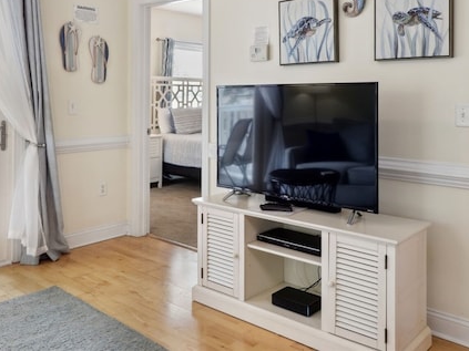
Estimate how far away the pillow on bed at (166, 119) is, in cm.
666.8
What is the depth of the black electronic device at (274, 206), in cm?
263.1
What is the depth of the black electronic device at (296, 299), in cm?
253.1
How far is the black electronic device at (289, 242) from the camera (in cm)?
260.4
